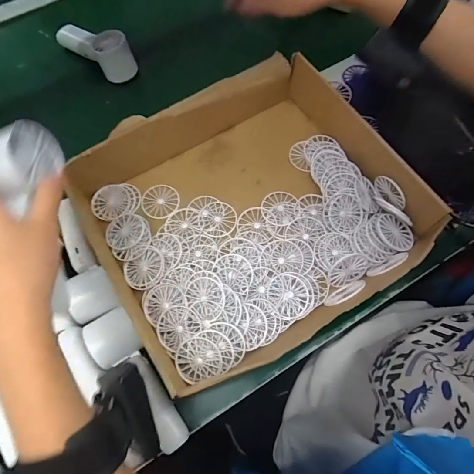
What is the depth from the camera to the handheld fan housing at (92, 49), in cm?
55.4
